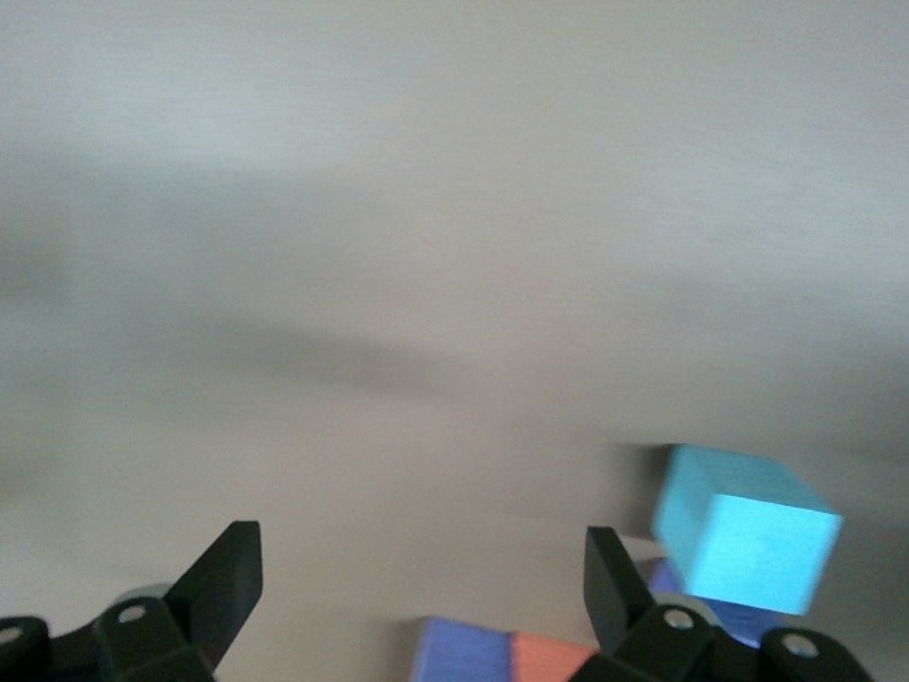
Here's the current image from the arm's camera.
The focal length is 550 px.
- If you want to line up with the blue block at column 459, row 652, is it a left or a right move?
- Right, that's it.
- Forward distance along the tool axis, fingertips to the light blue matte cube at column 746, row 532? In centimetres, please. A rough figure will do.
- Something like 9cm.
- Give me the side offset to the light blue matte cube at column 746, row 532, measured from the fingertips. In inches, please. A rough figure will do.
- For the light blue matte cube at column 746, row 532: 6in to the right.
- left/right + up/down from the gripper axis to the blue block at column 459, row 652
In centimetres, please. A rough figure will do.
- Aligning the claw with the blue block at column 459, row 652 in the tool frame takes 1cm to the right and 15cm down.
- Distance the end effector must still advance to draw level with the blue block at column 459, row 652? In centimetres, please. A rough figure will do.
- That'd be 17cm.
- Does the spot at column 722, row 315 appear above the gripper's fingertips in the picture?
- Yep.
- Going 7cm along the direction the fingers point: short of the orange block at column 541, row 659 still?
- yep
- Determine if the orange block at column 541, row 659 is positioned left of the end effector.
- nope
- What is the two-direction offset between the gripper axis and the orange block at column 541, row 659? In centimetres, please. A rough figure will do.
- The in-plane displacement from the gripper axis to the orange block at column 541, row 659 amounts to 6cm to the right and 15cm down.
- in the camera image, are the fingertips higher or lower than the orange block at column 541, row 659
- In the camera image, the fingertips appear higher than the orange block at column 541, row 659.
